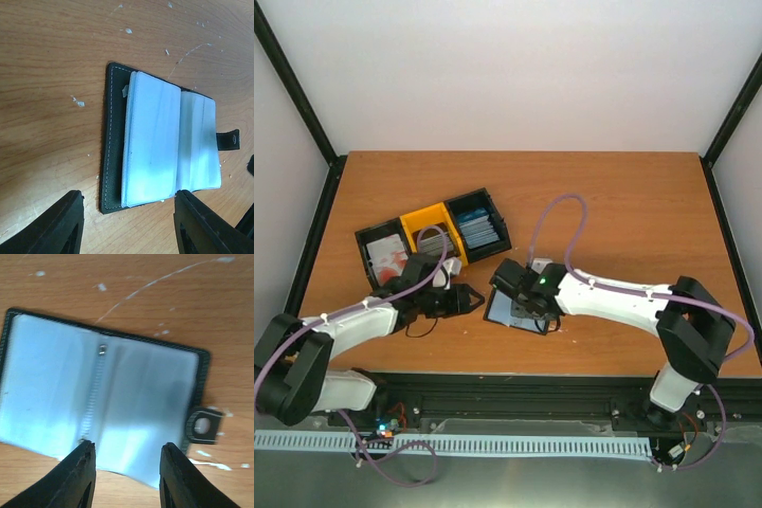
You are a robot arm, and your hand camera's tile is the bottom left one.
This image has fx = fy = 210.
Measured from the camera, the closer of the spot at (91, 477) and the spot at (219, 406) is the spot at (91, 477).
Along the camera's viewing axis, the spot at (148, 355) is one hundred forty-four millimetres out.
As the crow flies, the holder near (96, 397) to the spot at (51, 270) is one hundred two millimetres.
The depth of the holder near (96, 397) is one hundred forty-nine millimetres.
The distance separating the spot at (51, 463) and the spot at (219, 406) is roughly one hundred thirty-seven millimetres.
